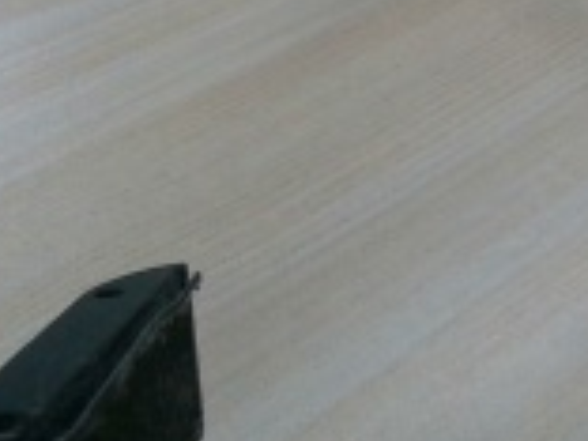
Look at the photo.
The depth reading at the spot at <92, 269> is 16.4 centimeters.
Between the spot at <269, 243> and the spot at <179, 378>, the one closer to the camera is the spot at <179, 378>.
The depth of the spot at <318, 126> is 18.3 centimeters.
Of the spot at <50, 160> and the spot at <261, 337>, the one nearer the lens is the spot at <261, 337>.
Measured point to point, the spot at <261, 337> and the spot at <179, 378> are 6.0 centimeters apart.
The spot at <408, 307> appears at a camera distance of 15.3 centimeters.
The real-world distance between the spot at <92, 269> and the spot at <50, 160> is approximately 3.1 centimeters.
